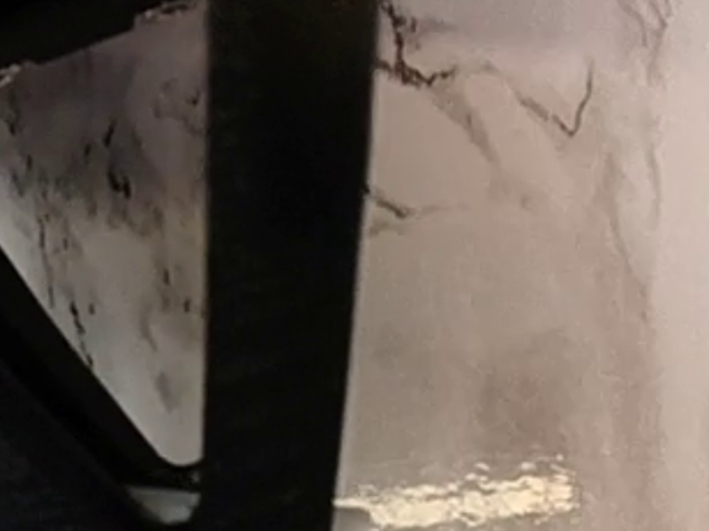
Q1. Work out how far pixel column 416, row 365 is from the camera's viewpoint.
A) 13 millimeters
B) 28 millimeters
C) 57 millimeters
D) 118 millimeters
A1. D

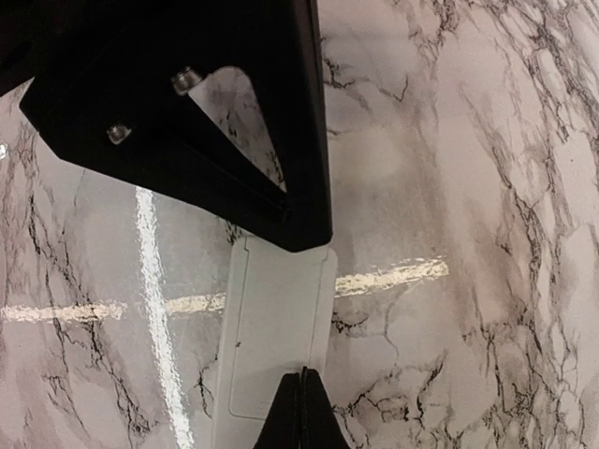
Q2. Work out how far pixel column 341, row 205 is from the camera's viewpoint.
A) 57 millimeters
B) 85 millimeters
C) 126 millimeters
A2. C

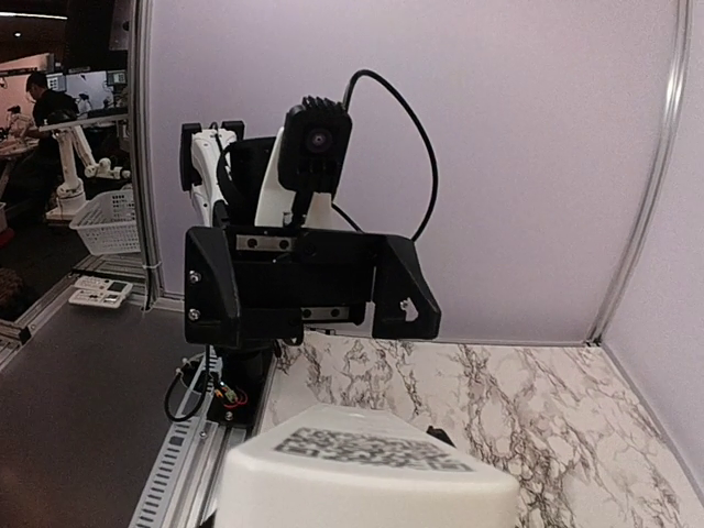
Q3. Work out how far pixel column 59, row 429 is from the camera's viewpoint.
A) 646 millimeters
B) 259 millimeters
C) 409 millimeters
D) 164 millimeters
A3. C

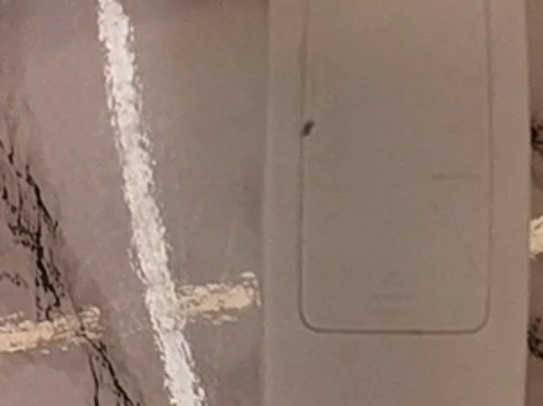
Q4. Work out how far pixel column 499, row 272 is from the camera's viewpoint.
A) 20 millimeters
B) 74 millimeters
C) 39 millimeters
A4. B

